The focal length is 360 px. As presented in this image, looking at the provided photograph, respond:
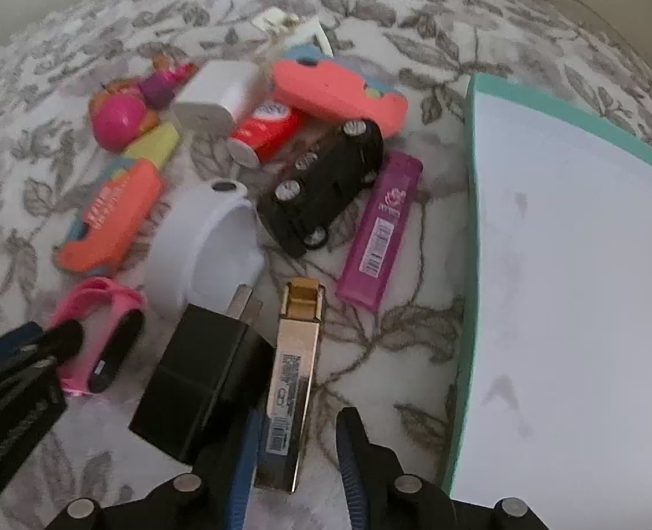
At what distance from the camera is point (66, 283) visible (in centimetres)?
16.4

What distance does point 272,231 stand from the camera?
14.1cm

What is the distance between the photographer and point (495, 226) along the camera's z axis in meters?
0.162

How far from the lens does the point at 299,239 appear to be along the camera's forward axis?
15.3cm

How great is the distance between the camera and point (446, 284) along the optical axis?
155 millimetres

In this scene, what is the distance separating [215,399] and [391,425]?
73 mm

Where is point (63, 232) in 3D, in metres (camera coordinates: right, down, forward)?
(-0.161, -0.027, 0.178)

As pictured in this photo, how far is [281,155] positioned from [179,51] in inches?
6.08

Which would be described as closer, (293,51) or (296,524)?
(296,524)

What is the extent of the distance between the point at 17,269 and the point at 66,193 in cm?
6.1

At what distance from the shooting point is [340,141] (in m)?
0.148

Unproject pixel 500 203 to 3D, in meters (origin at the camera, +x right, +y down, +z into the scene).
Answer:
(0.089, -0.034, 0.167)

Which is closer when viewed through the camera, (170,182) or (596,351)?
(596,351)

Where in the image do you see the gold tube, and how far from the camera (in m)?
(289, 377), 0.122 m

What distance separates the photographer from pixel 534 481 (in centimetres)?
11.6

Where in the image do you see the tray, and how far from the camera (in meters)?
[593,285], 0.148 meters

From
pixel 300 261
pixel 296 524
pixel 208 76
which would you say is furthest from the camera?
pixel 208 76

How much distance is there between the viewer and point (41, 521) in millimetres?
109
